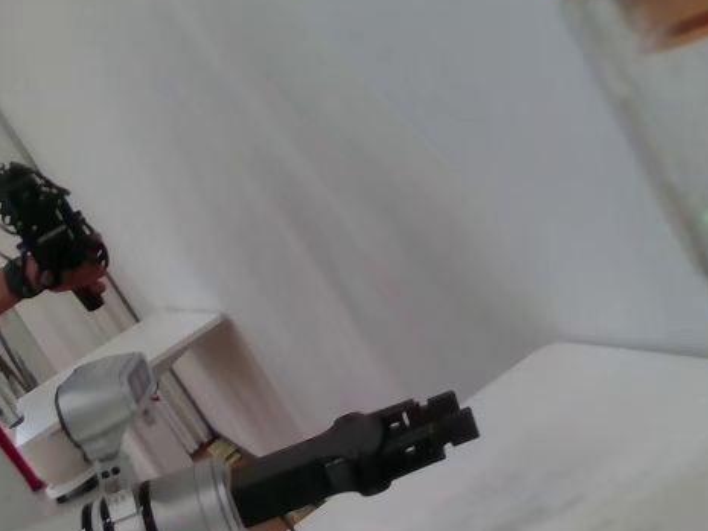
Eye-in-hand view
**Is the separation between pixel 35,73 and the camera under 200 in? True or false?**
true

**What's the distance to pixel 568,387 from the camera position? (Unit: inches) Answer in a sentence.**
The depth of pixel 568,387 is 30.1 in.

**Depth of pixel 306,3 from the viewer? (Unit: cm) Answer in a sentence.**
Along the camera's viewing axis, pixel 306,3 is 92.9 cm out.

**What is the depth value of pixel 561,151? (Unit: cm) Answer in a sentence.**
The depth of pixel 561,151 is 71.6 cm.

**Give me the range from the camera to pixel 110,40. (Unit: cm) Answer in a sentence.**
The camera is separated from pixel 110,40 by 158.2 cm.

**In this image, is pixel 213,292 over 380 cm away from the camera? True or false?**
false

